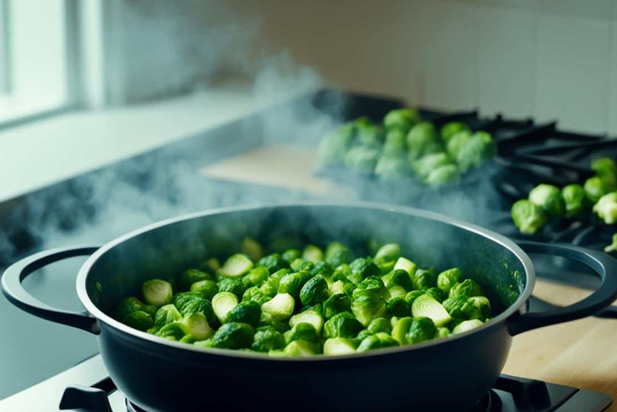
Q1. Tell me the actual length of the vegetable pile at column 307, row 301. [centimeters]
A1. Around 23.4 centimeters.

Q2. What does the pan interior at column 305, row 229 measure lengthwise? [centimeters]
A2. Around 28.6 centimeters.

